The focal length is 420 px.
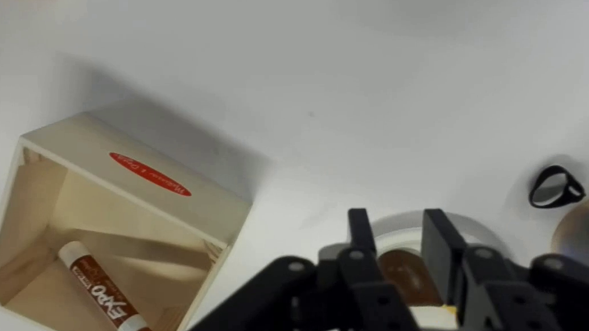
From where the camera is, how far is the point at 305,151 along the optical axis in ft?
0.963

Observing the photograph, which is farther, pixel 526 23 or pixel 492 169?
pixel 492 169

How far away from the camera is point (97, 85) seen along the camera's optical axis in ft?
0.968

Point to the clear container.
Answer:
(588, 232)

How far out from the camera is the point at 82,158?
0.833 ft

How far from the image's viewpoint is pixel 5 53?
0.972 feet

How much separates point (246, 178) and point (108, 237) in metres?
0.122

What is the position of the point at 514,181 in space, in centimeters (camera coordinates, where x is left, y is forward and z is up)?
(-15.5, 28.4, -1.1)

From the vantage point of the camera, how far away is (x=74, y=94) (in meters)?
0.300

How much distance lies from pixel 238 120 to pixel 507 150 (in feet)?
0.608

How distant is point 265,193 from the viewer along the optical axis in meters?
0.309

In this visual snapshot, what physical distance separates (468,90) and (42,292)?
0.333m

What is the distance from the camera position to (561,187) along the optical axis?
27.9cm

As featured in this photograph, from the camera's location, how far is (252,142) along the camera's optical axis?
296mm

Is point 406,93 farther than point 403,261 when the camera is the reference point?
No

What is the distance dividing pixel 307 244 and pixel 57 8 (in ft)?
0.755

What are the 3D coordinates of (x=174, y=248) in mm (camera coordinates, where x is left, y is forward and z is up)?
(93, 330, -65)

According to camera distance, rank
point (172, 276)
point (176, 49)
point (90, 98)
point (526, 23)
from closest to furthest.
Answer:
point (526, 23)
point (176, 49)
point (90, 98)
point (172, 276)
